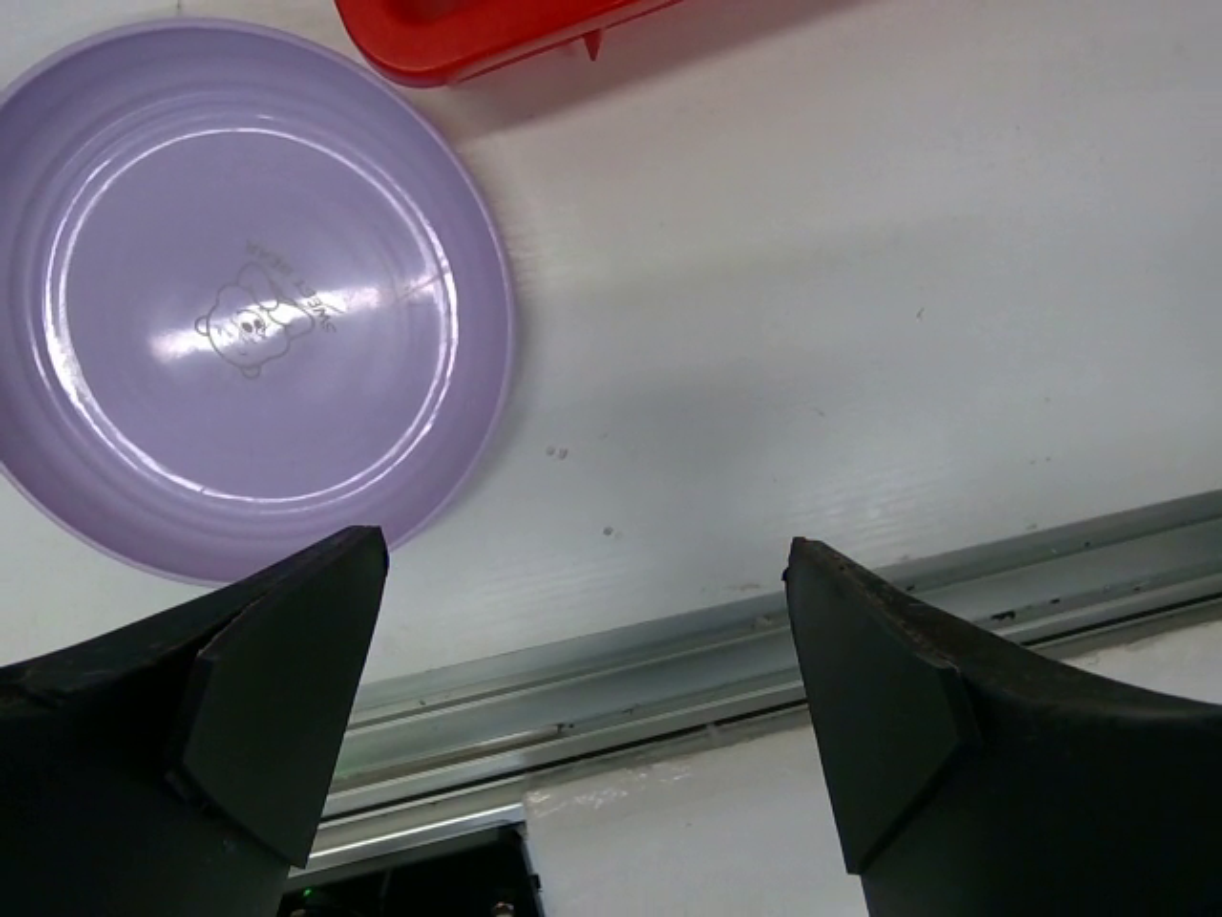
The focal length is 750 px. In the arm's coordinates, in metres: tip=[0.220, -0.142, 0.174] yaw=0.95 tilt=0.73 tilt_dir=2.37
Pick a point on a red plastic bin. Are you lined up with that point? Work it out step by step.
Red plastic bin: pixel (426, 42)
Where the gripper would land if it went straight down: (547, 441)
Offset right in the image ≈ -0.035 m
Offset up in the image ≈ 0.123 m
Image right, in the arm's axes = (cos(yaw), sin(yaw)) = (cos(0.95), sin(0.95)) = (0.582, 0.813)
Image up, in the arm's axes = (-sin(yaw), cos(yaw)) = (-0.813, 0.582)
Move = offset right × image right + offset up × image up = -0.035 × (0.582, 0.813) + 0.123 × (-0.813, 0.582) = (-0.120, 0.043) m
Goal = tip + move = (0.220, -0.142) + (-0.120, 0.043) = (0.100, -0.099) m
Length of the move = √((-0.120)² + 0.043²) = 0.127 m
Lined up (within 0.02 m)? 0.127 ≥ 0.02, so no
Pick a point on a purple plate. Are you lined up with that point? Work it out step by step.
Purple plate: pixel (256, 319)
Where the gripper would land if it went straight down: (547, 441)
Offset right in the image ≈ -0.111 m
Offset up in the image ≈ 0.049 m
Image right, in the arm's axes = (cos(yaw), sin(yaw)) = (cos(0.95), sin(0.95)) = (0.582, 0.813)
Image up, in the arm's axes = (-sin(yaw), cos(yaw)) = (-0.813, 0.582)
Move = offset right × image right + offset up × image up = -0.111 × (0.582, 0.813) + 0.049 × (-0.813, 0.582) = (-0.104, -0.062) m
Goal = tip + move = (0.220, -0.142) + (-0.104, -0.062) = (0.116, -0.204) m
Length of the move = √((-0.104)² + (-0.062)²) = 0.121 m
Lined up (within 0.02 m)? 0.121 ≥ 0.02, so no
